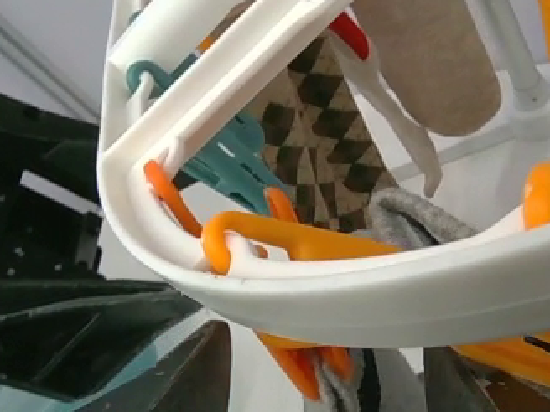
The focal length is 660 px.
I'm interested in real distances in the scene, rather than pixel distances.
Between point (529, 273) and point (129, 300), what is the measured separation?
0.179 metres

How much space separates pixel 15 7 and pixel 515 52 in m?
0.675

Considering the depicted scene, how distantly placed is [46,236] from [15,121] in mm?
52

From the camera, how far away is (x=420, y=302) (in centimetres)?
9.7

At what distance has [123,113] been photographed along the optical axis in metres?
0.205

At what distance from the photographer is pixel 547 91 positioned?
56.5 cm

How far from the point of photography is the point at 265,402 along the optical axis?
581 millimetres

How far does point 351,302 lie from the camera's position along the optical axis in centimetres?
10.3

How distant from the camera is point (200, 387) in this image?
11.3 centimetres

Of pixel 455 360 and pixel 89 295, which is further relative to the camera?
pixel 89 295

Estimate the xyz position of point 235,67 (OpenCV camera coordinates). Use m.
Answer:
(-0.009, -0.035, 0.169)

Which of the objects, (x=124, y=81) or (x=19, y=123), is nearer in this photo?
(x=124, y=81)

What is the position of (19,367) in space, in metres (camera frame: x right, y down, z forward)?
(-0.096, 0.062, 0.256)

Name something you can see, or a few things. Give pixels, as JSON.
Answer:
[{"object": "orange peg", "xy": [311, 355]}, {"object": "zigzag sock", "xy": [327, 121]}]

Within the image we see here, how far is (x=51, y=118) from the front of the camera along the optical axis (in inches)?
11.05

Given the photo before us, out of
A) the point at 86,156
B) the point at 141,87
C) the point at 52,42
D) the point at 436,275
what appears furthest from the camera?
the point at 52,42

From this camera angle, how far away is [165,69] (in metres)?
0.221

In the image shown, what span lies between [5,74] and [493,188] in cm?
72.4
